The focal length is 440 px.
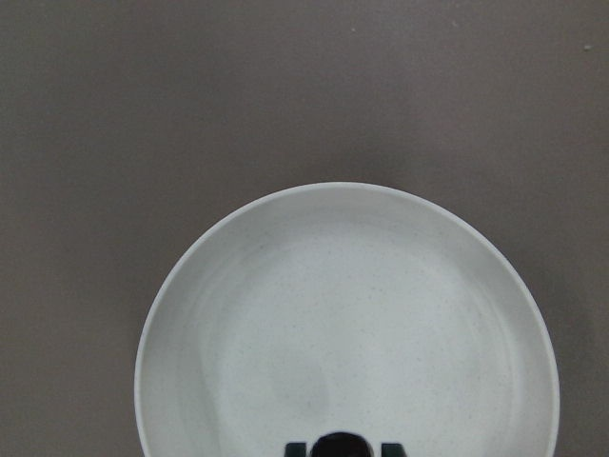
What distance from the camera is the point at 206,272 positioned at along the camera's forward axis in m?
0.214

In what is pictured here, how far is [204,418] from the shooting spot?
22.3 centimetres

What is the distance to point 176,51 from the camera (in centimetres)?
24.5

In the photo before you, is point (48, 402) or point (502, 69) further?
point (48, 402)

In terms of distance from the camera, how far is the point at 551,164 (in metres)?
0.225

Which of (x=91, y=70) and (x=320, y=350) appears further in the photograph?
(x=91, y=70)

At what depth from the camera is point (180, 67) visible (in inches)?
9.64

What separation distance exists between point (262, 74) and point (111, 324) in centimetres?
16.1

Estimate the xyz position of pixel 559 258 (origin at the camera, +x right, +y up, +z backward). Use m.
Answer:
(0.129, -0.016, -0.223)

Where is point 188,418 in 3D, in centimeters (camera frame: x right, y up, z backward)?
(-5.8, -9.5, -21.9)

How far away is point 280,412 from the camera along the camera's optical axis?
0.226 meters

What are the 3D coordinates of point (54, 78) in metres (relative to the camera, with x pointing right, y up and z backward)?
(-0.144, 0.085, -0.252)

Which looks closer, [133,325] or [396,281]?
[396,281]

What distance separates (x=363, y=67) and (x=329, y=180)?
63 mm

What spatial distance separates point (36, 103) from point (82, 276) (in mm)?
103

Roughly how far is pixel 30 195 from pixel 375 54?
20.9 centimetres

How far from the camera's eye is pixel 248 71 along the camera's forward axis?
0.241 metres

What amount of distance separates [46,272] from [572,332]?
0.285 m

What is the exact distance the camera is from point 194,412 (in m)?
0.221

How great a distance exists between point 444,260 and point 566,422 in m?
0.104

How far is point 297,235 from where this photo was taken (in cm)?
22.2
